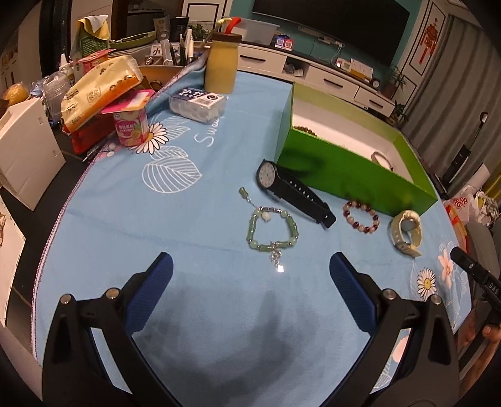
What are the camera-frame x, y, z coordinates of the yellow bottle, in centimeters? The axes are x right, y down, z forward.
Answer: [-5.9, -26.9, 32.6]
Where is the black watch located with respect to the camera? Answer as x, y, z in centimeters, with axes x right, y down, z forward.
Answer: [2.6, -2.1, 21.1]
